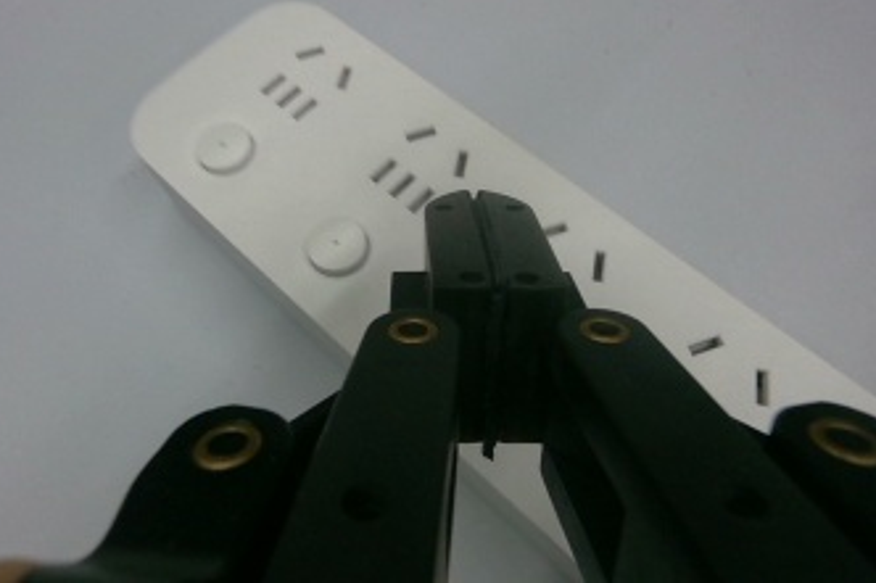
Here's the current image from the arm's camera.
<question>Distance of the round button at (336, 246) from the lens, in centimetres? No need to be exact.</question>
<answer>approx. 13 cm</answer>
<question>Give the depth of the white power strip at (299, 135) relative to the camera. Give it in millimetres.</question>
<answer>approx. 149 mm</answer>
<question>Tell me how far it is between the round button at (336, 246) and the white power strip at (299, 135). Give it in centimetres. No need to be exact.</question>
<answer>approx. 3 cm</answer>
